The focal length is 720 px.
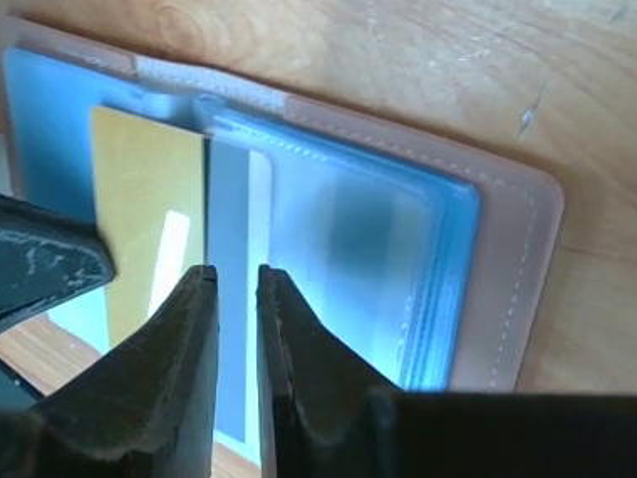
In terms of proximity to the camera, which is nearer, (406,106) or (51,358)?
(406,106)

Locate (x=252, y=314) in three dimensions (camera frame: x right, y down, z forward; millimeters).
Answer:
(-17, 18, 177)

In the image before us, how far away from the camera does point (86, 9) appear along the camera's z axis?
6.97 inches

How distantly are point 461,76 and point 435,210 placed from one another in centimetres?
2.5

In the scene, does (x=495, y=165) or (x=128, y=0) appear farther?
(x=128, y=0)

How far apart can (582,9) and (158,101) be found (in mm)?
94

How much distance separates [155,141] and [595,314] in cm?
10.1

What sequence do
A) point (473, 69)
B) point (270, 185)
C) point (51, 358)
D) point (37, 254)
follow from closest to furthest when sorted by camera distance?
point (473, 69) → point (270, 185) → point (37, 254) → point (51, 358)

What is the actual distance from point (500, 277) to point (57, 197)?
5.00 inches

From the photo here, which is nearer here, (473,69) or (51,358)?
(473,69)

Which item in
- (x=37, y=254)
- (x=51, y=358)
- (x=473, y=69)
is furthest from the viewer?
(x=51, y=358)

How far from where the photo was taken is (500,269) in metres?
0.14

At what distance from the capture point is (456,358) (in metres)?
0.16

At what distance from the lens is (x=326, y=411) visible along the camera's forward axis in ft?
0.25

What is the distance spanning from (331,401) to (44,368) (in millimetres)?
217

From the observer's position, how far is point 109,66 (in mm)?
178

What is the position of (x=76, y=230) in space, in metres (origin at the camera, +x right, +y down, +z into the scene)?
(-0.065, -0.002, 0.187)

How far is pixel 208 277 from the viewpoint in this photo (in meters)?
0.14

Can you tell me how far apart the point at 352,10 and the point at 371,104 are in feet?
0.06

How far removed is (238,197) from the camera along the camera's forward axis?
164 mm

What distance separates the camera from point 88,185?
7.61 inches

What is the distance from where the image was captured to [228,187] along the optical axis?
6.47 inches

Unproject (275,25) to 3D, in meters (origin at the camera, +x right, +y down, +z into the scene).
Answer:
(-0.009, -0.045, 0.149)
